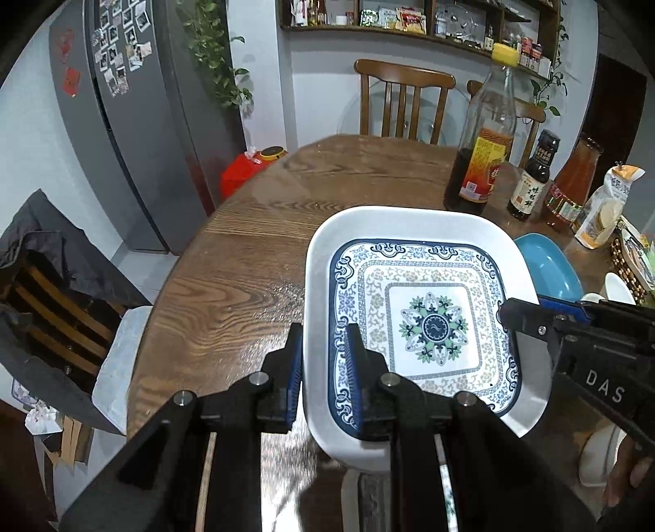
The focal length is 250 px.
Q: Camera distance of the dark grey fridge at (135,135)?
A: 69.3 centimeters.
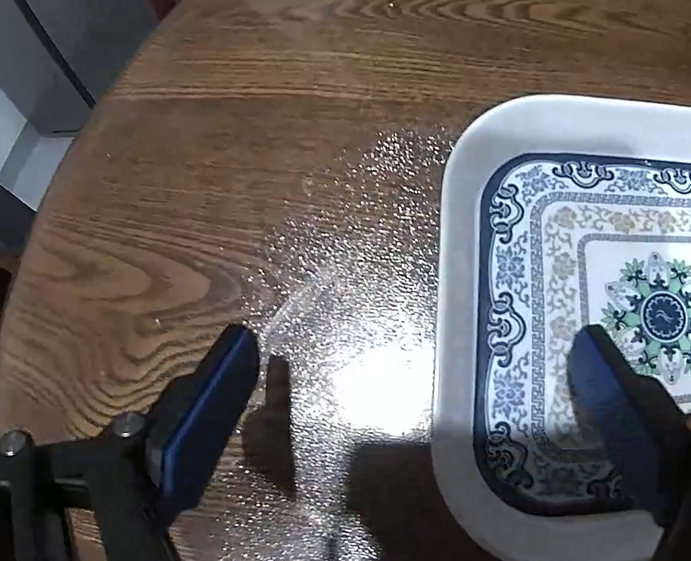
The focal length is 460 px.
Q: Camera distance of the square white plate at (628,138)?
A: 13.4 centimeters.
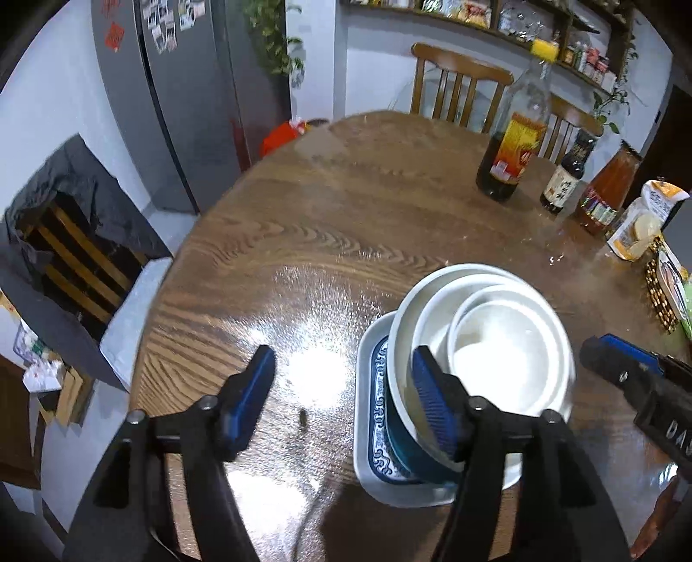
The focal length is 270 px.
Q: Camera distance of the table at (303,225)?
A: 28.4 centimeters.
